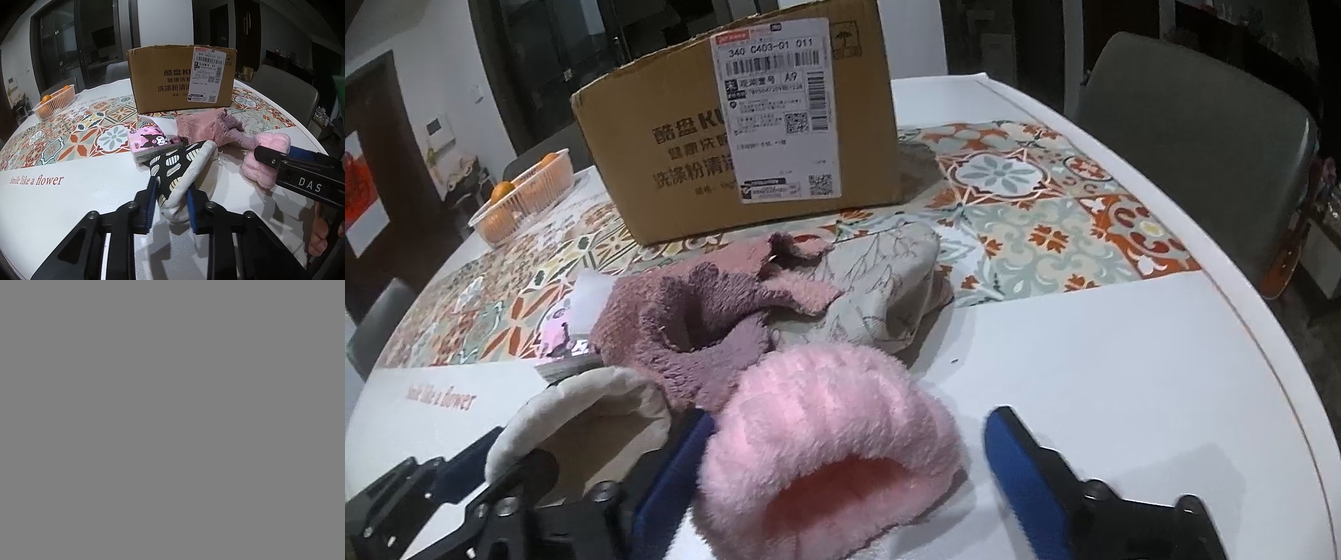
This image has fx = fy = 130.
Query: Is it the case that the table located at (76, 205) lies farther from the camera than point (193, 203)?
Result: Yes
Query: What's nearer the camera in this picture, point (209, 100) or point (158, 221)?
Result: Point (158, 221)
Query: Tell me how much more distant point (88, 130) is than point (259, 159). Answer in cm.
Result: Approximately 15.1 centimetres
Query: Which has more distance from the camera: point (69, 97) or point (68, 72)?
Result: Point (68, 72)
Query: Next, the distance between point (88, 130) and the table located at (76, 205). Answer in cm.
Result: Approximately 19.0 centimetres
